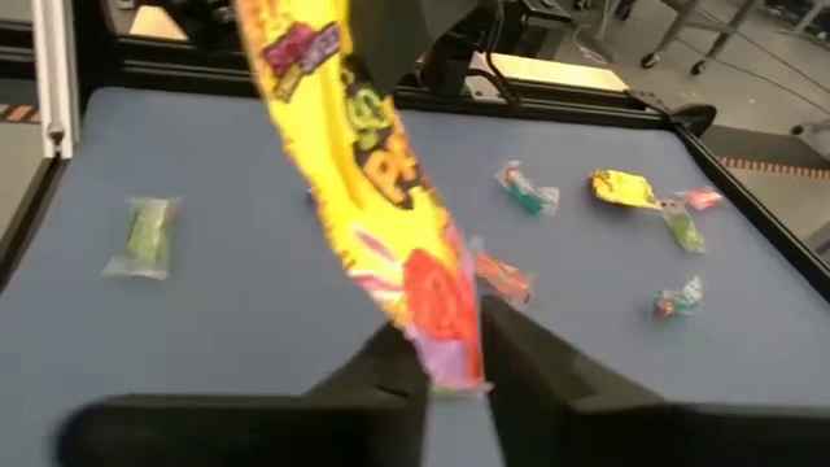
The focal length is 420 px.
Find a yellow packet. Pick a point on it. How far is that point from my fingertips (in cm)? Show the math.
Where the fingertips would meet: at (459, 307), depth ≈ 10.9 cm
Yellow packet: at (624, 188), depth ≈ 46.0 cm
Forward = object depth - fingertip depth = 46.0 - 10.9 = 35.1 cm
Right of the fingertips ≈ 21.5 cm
Down from the fingertips ≈ -7.0 cm
Distance = √(forward² + right² + down²) = √(35.1² + 21.5² + (-7.0)²) = 41.8 cm
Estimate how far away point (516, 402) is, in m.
0.07
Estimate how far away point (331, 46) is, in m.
0.08
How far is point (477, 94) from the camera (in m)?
0.53
